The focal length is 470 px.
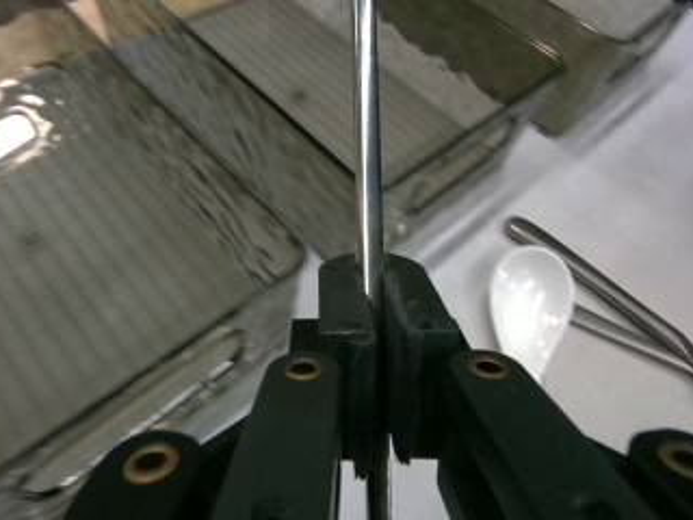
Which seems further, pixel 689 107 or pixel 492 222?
pixel 689 107

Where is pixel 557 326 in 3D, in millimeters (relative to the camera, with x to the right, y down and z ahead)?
(114, 36, 257)

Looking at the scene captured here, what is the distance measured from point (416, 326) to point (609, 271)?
9.84 inches

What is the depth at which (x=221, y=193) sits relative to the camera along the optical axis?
20.2 centimetres

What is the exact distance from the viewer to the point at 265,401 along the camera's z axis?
0.064 m

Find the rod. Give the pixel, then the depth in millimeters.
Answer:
[367, 131], 91 millimeters

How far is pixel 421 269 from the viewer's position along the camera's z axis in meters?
0.101

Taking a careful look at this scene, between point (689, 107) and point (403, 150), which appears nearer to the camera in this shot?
point (403, 150)

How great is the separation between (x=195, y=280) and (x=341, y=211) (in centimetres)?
8.5

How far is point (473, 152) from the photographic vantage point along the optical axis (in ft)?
0.800

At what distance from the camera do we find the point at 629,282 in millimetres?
280

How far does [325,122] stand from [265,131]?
9.5 cm

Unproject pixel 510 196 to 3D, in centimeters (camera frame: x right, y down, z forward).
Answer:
(10.4, -4.1, 30.4)

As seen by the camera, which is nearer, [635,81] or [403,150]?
[403,150]

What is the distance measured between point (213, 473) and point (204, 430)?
15.6cm

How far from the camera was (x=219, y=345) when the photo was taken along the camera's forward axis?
162 mm

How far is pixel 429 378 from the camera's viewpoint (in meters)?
0.077

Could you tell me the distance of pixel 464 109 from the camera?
1.048 ft
